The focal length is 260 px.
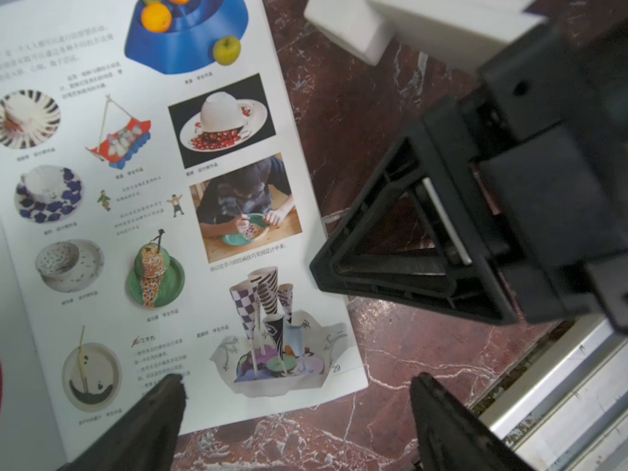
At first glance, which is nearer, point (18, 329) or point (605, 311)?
point (605, 311)

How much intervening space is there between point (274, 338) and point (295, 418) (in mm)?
47

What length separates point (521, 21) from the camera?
0.251 ft

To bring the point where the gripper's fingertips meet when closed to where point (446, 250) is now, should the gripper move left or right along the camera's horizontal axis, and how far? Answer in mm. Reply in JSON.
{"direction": "right", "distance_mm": 50}

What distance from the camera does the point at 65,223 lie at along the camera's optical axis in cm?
14.4

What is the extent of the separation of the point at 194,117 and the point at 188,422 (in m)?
0.168

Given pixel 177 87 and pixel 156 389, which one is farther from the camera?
pixel 177 87

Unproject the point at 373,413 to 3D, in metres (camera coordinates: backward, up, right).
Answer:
(-0.161, -0.100, 0.035)

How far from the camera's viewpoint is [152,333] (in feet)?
0.486

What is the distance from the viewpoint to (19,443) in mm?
135

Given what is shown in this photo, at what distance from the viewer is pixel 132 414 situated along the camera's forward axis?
7.0cm

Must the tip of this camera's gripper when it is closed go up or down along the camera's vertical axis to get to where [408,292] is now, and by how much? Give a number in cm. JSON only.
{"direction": "up", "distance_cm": 2.9}

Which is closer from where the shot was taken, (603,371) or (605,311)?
(605,311)

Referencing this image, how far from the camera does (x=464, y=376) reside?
165 millimetres

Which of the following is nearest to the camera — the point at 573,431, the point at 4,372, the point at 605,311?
the point at 605,311

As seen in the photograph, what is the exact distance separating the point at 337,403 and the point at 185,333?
0.098 metres

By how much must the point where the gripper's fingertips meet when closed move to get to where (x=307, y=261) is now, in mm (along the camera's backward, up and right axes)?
(-60, 36, 2)

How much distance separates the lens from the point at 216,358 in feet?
0.496

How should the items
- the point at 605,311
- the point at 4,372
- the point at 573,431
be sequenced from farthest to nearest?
the point at 573,431, the point at 4,372, the point at 605,311

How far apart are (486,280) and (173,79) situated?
17.8cm

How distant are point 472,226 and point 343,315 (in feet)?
0.315

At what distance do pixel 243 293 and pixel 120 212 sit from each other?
0.085 meters

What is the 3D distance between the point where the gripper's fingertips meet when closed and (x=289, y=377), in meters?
0.067

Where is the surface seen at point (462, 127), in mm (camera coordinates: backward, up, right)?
(-75, 28, 40)

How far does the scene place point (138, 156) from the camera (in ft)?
0.483

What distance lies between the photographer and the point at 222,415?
0.498ft

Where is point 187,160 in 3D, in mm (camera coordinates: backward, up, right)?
(-150, 41, -74)
